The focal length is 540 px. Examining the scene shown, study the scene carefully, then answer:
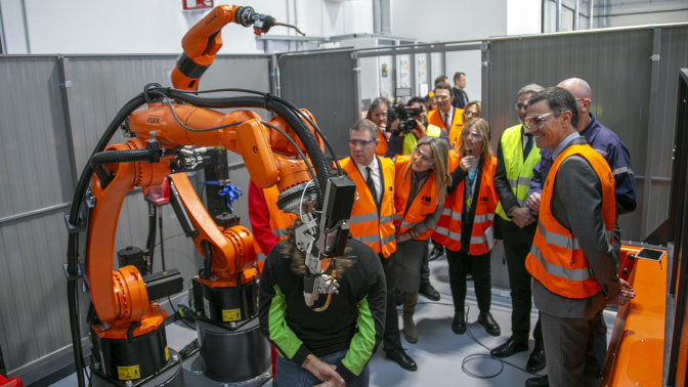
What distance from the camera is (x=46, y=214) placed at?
390 cm

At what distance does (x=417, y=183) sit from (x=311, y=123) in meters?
2.24

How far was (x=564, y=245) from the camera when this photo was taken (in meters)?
2.62

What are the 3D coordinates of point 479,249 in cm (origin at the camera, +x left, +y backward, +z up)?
(-102, -405, -42)

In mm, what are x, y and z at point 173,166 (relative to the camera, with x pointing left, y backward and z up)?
(802, -2523, 128)

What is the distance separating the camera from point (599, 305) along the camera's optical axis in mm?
2676

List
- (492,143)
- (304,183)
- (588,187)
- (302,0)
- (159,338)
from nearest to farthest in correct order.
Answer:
(304,183)
(588,187)
(159,338)
(492,143)
(302,0)

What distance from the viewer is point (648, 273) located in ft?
9.48

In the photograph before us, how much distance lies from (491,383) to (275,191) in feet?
6.23

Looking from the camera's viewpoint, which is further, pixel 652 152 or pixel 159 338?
pixel 652 152

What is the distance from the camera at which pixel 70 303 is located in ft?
9.35

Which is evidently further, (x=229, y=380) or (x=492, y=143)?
(x=492, y=143)

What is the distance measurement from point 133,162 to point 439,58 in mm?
8958

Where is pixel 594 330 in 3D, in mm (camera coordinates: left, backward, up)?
(-1330, -2850, -726)

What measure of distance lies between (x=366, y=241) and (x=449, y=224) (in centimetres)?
95

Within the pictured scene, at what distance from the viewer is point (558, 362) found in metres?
2.74

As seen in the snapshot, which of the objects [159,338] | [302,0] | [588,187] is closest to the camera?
[588,187]

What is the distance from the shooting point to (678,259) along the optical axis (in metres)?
2.08

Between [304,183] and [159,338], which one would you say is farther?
[159,338]

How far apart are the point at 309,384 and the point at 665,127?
3352 millimetres

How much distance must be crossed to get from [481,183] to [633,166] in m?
1.26

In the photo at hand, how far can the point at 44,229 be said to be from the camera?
389 centimetres

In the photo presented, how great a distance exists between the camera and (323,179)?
150cm
